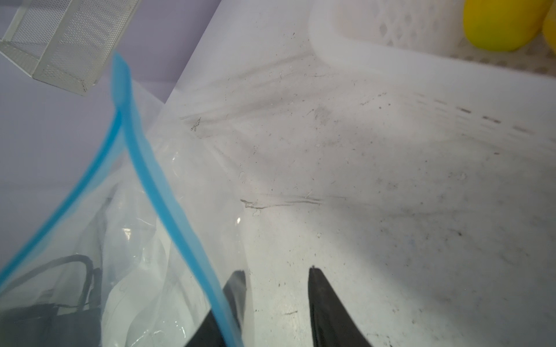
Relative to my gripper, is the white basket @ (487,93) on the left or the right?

I'd say right.

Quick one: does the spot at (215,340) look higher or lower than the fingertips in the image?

The spot at (215,340) is lower in the image.

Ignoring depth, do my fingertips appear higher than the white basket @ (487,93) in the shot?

No.

